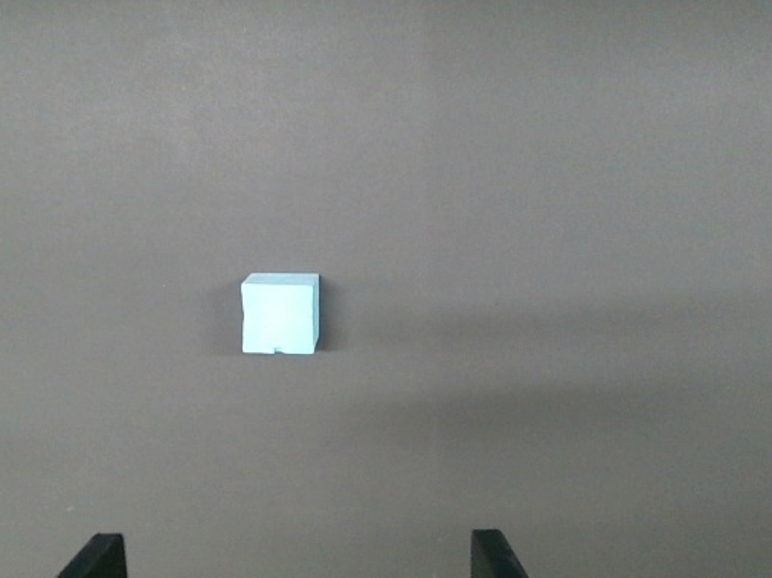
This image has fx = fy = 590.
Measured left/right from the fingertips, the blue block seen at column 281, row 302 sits 0.038 meters left.
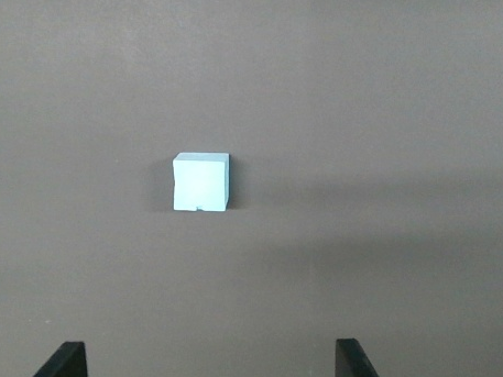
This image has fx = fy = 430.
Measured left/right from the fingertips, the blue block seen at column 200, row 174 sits 0.035 meters left.
